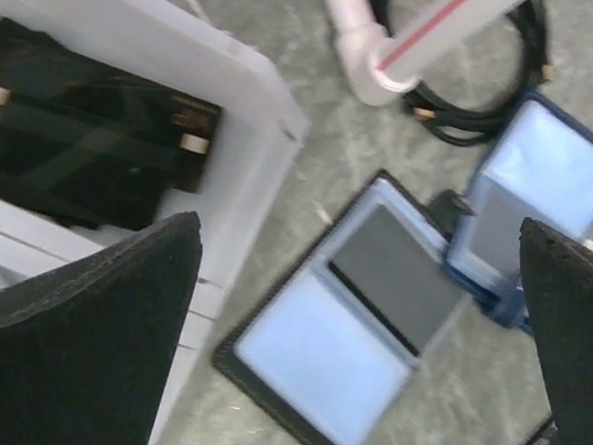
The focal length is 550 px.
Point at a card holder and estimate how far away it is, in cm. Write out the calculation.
Location: (323, 351)
Opposite edges: (271, 416), (440, 233)
Size in pixels = sqrt((440 - 271)**2 + (416 - 233)**2) = 249 px
Physical size ~ 15.1 cm
Depth = focal length * physical size / size in pixels = 550 * 15.1 / 249 = 33.4 cm
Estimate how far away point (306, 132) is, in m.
0.35
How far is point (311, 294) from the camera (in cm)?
32.7
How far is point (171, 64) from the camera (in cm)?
29.4
